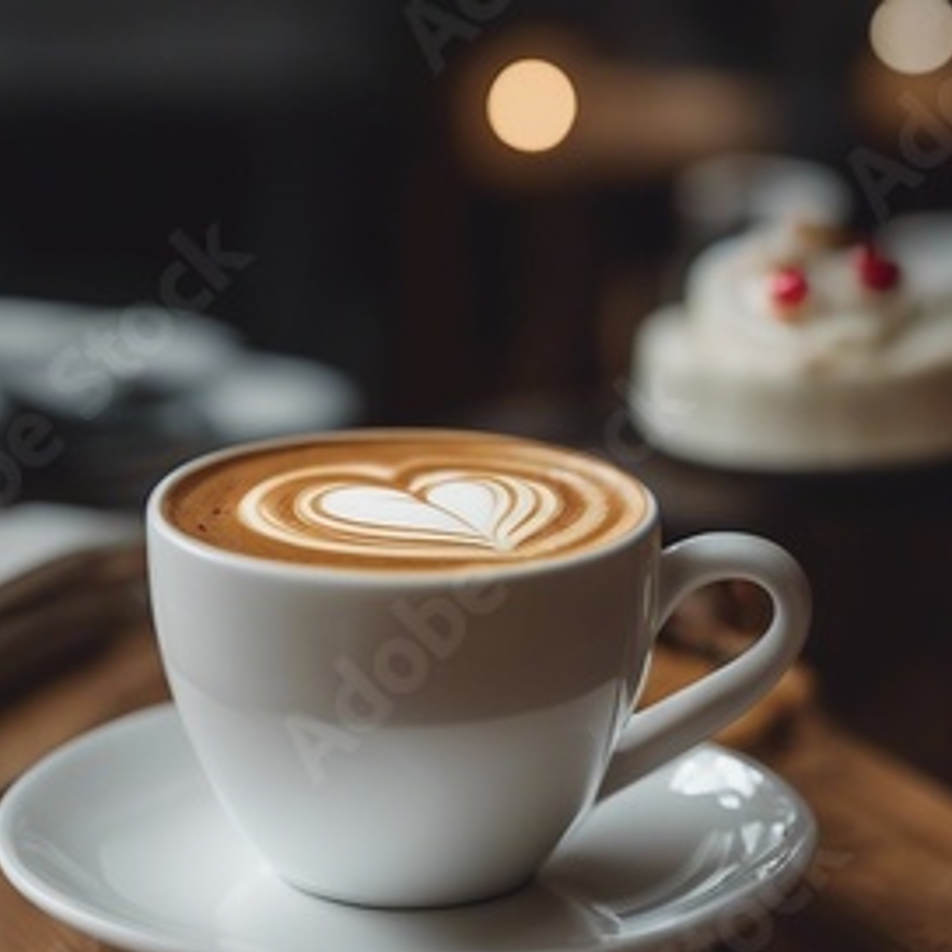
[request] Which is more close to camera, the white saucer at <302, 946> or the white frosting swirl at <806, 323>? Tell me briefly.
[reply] Going with the white saucer.
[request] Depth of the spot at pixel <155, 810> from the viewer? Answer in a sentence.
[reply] The depth is 60.6 cm.
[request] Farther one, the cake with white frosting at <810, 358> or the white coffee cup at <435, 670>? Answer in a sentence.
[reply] It would be the cake with white frosting.
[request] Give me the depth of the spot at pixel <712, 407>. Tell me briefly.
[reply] Depth: 83.2 cm.
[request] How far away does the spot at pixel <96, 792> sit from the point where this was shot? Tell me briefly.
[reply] About 60.6 cm from the camera.
